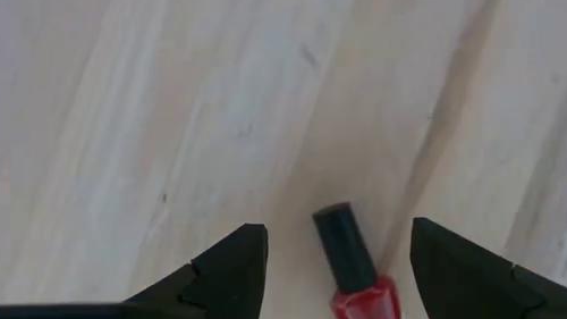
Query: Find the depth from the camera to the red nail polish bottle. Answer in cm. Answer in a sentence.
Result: I'd say 13.9 centimetres.
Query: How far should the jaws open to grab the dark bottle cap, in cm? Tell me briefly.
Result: Maybe 1.5 centimetres.
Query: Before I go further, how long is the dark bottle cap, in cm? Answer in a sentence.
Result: I make the dark bottle cap about 3.4 centimetres.
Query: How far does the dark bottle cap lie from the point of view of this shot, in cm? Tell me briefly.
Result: Roughly 14.1 centimetres from the viewpoint.
